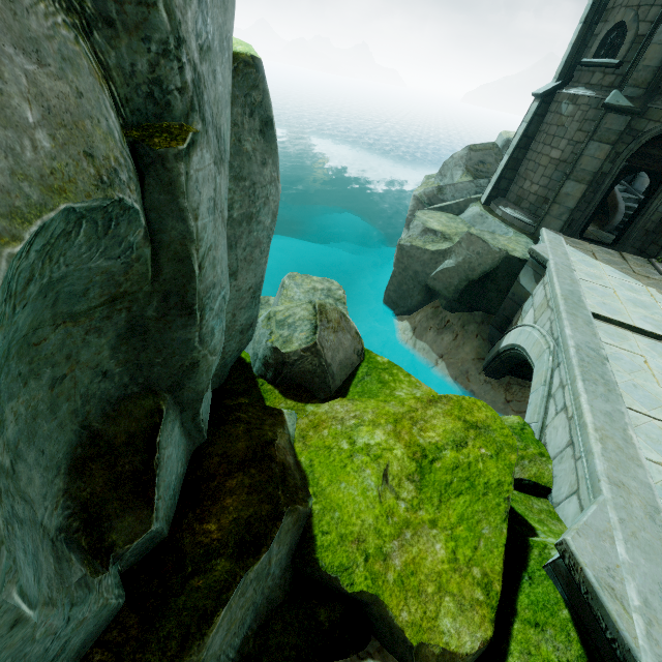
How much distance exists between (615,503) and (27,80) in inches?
223

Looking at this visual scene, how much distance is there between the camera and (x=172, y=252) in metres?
1.84

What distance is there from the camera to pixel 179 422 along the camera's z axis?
9.66 ft

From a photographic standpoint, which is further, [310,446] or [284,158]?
[284,158]

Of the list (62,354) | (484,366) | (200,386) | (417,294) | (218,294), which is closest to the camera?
(62,354)

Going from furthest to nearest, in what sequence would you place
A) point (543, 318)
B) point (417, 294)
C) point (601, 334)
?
1. point (417, 294)
2. point (543, 318)
3. point (601, 334)

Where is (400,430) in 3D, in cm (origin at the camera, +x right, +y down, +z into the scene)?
(93, 133, 442)

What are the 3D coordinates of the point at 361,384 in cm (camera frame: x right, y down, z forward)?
(54, 94, 587)

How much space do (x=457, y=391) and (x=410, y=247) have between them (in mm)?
6268

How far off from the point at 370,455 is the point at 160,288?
3.11 metres

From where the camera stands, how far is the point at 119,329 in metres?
1.99

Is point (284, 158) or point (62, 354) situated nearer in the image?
point (62, 354)

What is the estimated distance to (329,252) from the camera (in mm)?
23297

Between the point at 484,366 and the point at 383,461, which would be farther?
the point at 484,366

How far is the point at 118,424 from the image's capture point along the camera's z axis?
7.66 feet

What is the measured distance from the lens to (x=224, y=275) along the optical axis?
2527 millimetres

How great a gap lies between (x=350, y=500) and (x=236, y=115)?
4214 mm

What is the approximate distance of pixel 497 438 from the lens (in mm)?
4445

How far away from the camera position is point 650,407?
5473mm

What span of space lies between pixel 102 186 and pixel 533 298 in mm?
11315

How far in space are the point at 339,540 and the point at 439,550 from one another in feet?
3.94

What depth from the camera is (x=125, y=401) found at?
237 centimetres

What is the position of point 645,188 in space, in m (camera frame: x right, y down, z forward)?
(13.88, -6.27, 14.59)
